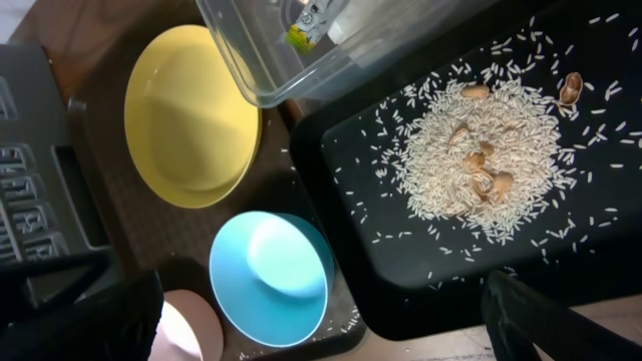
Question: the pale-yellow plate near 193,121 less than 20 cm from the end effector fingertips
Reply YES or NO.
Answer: NO

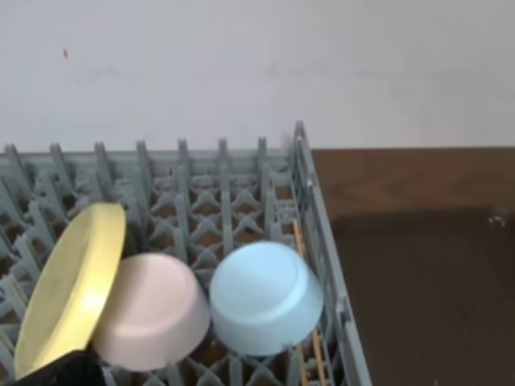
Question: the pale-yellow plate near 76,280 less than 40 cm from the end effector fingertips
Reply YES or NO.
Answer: YES

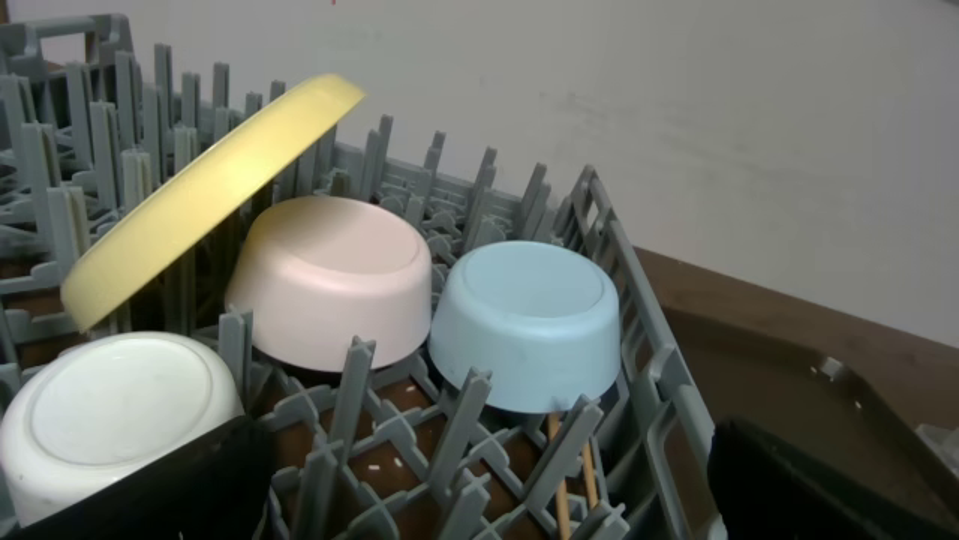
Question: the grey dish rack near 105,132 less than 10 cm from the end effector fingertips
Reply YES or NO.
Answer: NO

